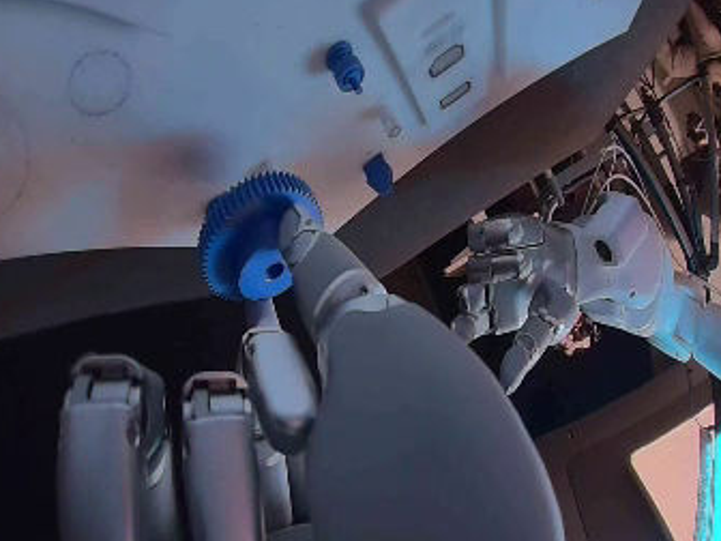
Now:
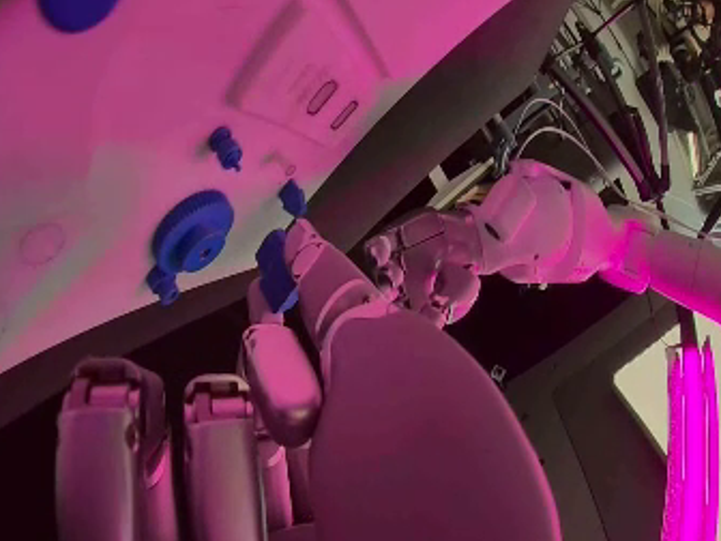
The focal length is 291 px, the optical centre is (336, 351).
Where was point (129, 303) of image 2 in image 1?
[173, 234]
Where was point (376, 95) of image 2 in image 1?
[486, 88]
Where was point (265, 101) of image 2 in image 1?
[399, 32]
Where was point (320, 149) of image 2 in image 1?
[422, 125]
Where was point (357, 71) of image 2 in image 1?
[482, 49]
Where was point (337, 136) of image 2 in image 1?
[441, 118]
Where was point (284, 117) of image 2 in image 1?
[408, 63]
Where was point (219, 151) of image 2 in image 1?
[338, 67]
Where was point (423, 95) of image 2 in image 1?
[516, 112]
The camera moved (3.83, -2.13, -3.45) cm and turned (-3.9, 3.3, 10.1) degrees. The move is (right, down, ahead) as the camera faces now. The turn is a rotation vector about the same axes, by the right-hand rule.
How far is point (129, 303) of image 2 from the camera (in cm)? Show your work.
In image 1: (173, 234)
Lens distortion: too large to triangulate
Estimated depth ≈ 19.4 cm
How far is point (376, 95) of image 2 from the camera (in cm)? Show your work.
In image 1: (486, 88)
Lens distortion: too large to triangulate
Estimated depth ≈ 18.8 cm
